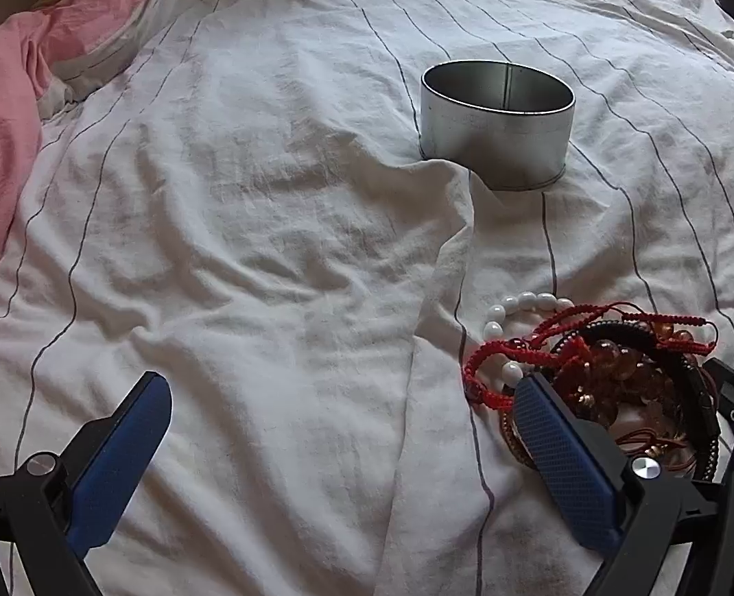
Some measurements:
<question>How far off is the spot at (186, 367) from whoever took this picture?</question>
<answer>About 6.3 inches</answer>
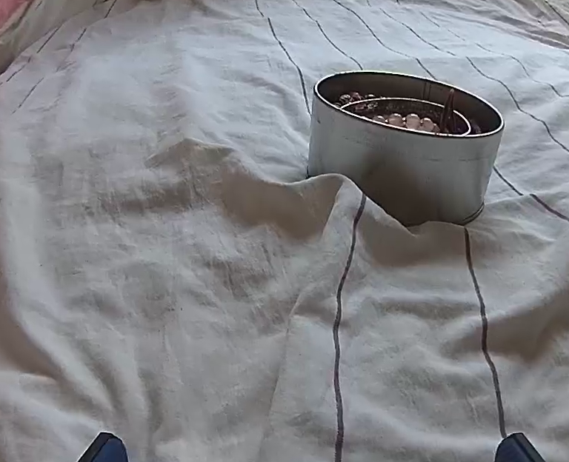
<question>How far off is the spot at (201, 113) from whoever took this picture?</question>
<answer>About 9.5 inches</answer>
